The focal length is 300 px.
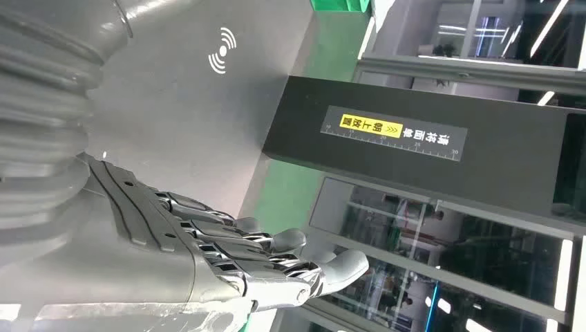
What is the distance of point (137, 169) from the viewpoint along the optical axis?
295mm

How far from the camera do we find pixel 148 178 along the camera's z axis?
309 mm

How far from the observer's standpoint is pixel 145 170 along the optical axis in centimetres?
30.5

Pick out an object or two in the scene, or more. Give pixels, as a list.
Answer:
- post (414, 138)
